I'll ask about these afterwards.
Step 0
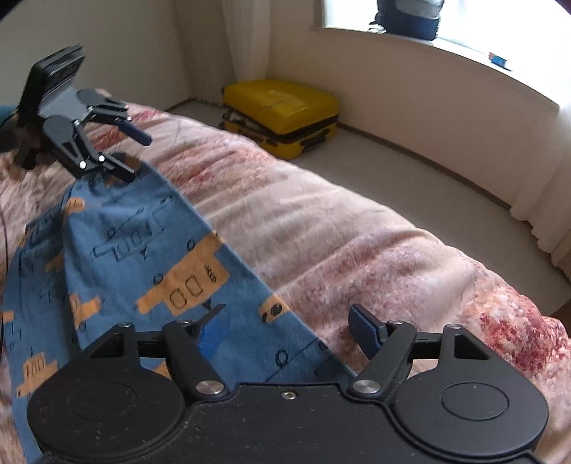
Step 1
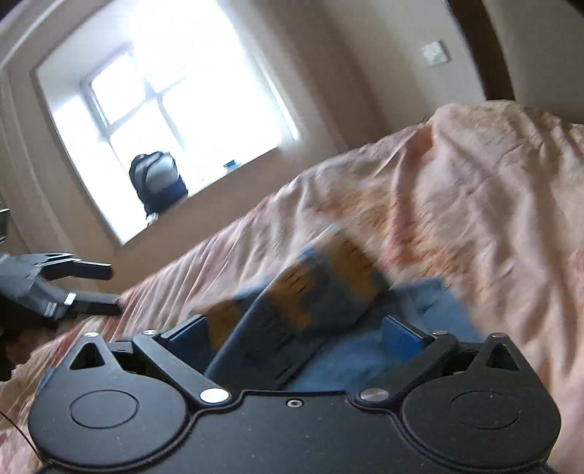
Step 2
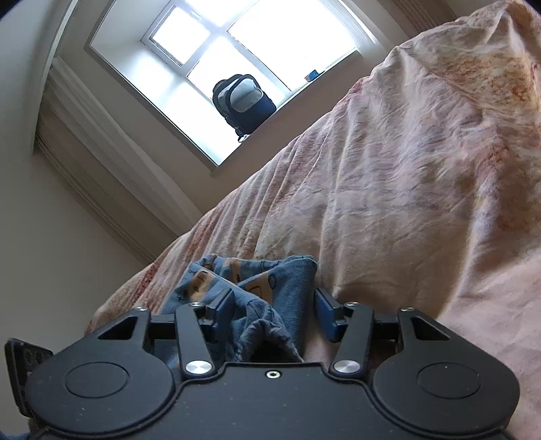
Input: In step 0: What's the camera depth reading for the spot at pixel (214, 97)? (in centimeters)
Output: 190 cm
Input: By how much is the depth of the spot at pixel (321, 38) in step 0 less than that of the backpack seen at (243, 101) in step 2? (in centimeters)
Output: 38 cm
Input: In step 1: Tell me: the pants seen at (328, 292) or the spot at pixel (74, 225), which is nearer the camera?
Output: The pants seen at (328, 292)
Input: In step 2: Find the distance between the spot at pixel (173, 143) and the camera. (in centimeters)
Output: 165 cm
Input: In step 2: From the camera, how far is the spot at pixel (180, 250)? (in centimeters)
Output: 49 cm
